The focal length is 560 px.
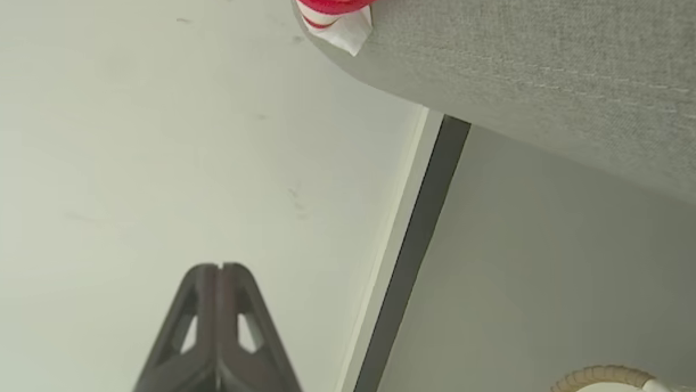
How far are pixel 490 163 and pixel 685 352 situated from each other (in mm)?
305

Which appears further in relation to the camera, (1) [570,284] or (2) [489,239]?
(2) [489,239]

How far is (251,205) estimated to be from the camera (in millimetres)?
688

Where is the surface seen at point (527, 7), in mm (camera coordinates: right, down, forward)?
(63, -66, 222)

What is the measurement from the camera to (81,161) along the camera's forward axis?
594mm

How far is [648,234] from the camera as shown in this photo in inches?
21.31

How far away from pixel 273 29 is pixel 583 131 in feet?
1.480

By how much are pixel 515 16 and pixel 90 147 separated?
0.501 metres

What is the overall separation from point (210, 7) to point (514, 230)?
41.9 centimetres

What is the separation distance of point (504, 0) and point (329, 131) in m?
0.465

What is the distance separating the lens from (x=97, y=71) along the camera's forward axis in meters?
0.570

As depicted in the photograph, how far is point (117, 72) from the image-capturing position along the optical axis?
22.81 inches

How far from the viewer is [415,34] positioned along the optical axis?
302 mm

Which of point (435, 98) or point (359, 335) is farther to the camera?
point (359, 335)

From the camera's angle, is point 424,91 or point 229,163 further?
point 229,163

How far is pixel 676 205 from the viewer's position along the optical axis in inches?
20.52

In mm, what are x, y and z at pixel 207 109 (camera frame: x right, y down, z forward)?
(-157, -98, 629)

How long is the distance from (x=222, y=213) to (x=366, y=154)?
0.631ft

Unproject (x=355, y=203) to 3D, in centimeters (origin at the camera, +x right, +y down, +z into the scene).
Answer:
(1.0, 1.0, 73.9)

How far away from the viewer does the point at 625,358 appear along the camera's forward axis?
542 millimetres

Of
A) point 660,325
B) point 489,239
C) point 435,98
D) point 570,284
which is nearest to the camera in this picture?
point 435,98

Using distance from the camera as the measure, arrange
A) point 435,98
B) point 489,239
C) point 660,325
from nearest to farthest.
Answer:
1. point 435,98
2. point 660,325
3. point 489,239

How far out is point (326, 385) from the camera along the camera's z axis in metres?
0.838
